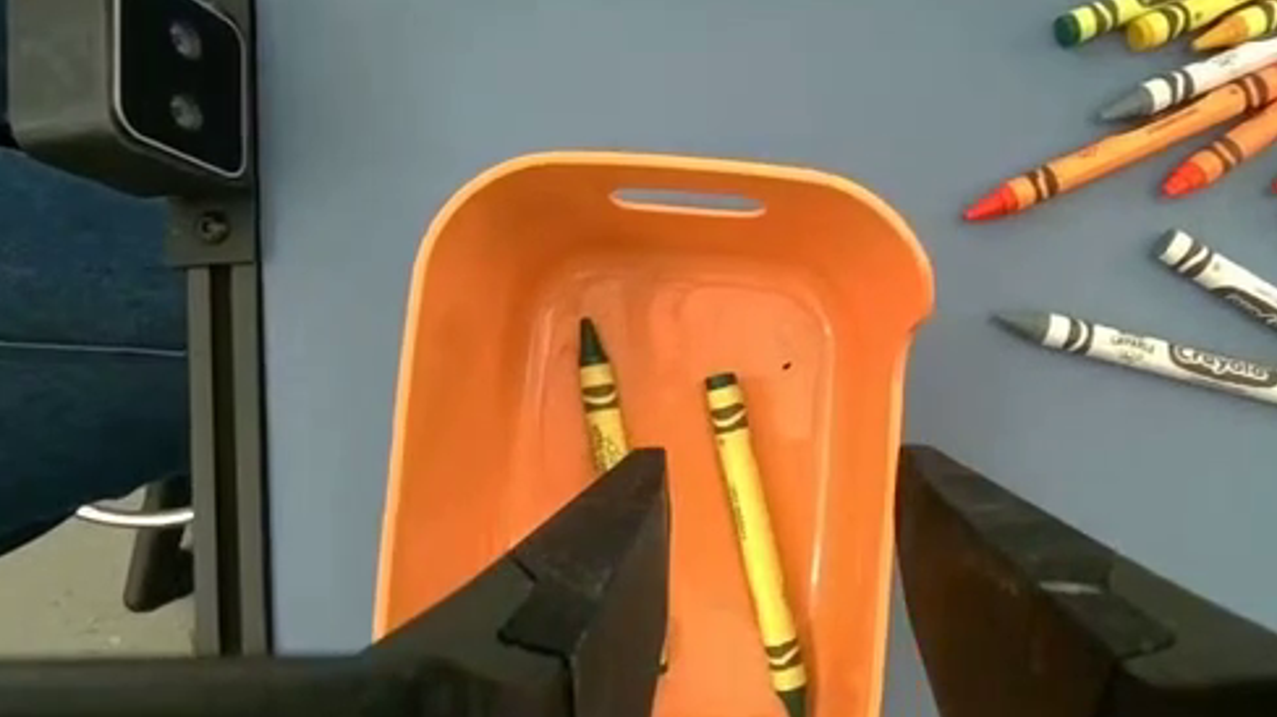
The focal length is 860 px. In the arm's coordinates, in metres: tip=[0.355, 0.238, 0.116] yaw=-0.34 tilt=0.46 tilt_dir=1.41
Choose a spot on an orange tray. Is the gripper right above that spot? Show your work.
Orange tray: at (773, 291)
Where the gripper would land: (788, 465)
Offset right in the image: about -0.003 m
Offset up in the image: about 0.045 m
Image right, in the arm's axes = (cos(yaw), sin(yaw)) = (cos(-0.34), sin(-0.34)) = (0.943, -0.333)
Image up, in the arm's axes = (-sin(yaw), cos(yaw)) = (0.333, 0.943)
Move = offset right * image right + offset up * image up = -0.003 * (0.943, -0.333) + 0.045 * (0.333, 0.943) = (0.012, 0.043) m
New position = tip + move = (0.355, 0.238) + (0.012, 0.043) = (0.367, 0.281) m
Distance to move = sqrt(0.012^2 + 0.043^2) = 0.045 m
Lined up (within 0.02 m)? 0.045 >= 0.02, so no
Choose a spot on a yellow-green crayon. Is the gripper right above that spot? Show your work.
Yellow-green crayon: at (726, 406)
Where the gripper would land: (788, 465)
Offset right in the image: about -0.016 m
Offset up in the image: about 0.015 m
Image right, in the arm's axes = (cos(yaw), sin(yaw)) = (cos(-0.34), sin(-0.34)) = (0.943, -0.333)
Image up, in the arm's axes = (-sin(yaw), cos(yaw)) = (0.333, 0.943)
Move = offset right * image right + offset up * image up = -0.016 * (0.943, -0.333) + 0.015 * (0.333, 0.943) = (-0.010, 0.019) m
New position = tip + move = (0.355, 0.238) + (-0.010, 0.019) = (0.345, 0.257) m
Distance to move = sqrt((-0.010)^2 + 0.019^2) = 0.021 m
Lined up (within 0.02 m)? 0.021 >= 0.02, so no
